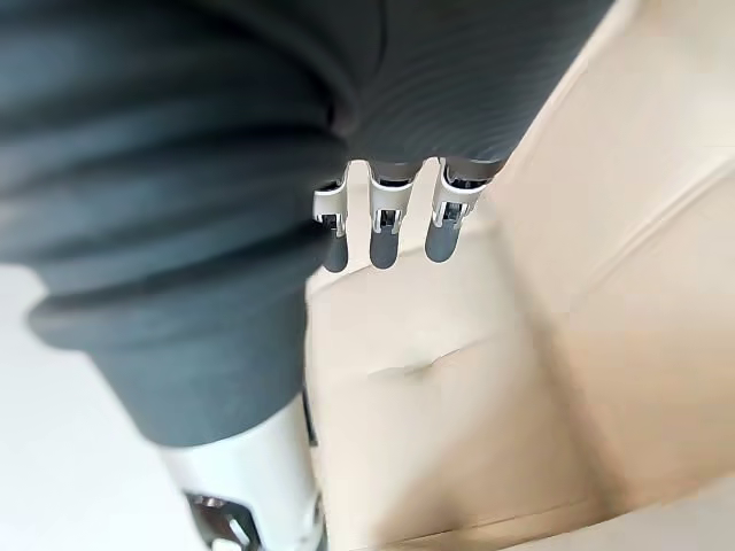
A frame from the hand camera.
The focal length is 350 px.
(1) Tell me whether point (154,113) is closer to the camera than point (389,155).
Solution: yep
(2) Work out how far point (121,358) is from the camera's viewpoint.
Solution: roughly 0.059 m
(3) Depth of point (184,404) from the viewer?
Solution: roughly 0.064 m
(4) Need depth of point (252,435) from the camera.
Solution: roughly 0.071 m
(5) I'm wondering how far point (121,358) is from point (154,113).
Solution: roughly 0.041 m
